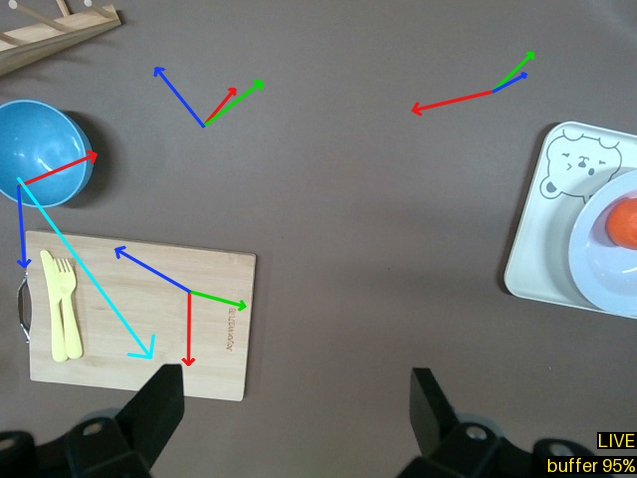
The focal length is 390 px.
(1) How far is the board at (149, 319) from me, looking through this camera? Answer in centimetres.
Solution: Its depth is about 57.8 centimeters.
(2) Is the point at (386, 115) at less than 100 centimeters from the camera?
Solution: Yes.
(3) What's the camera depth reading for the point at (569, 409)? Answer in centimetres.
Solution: It's about 64.1 centimeters away.
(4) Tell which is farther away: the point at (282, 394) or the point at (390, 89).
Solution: My answer is the point at (282, 394).
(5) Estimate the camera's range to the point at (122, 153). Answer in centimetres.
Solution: 54.3 centimeters or so.
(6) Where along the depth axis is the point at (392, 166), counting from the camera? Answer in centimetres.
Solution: Close to 56.0 centimeters.
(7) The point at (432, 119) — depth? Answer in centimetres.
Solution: Roughly 54.9 centimeters from the viewpoint.
